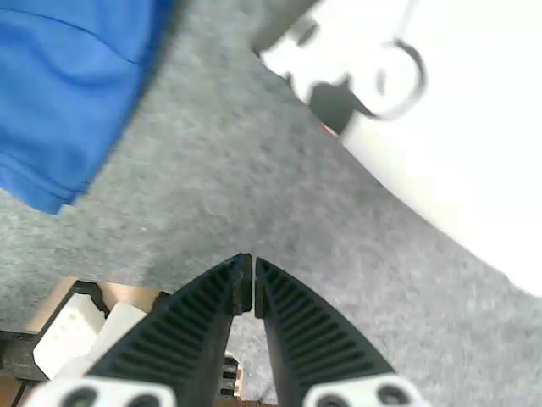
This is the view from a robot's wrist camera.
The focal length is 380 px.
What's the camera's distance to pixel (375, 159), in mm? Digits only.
143

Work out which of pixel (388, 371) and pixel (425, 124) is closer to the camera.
pixel (388, 371)

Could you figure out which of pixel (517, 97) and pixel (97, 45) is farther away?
pixel (97, 45)

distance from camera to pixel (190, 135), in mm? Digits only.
207

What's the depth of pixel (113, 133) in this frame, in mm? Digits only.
206

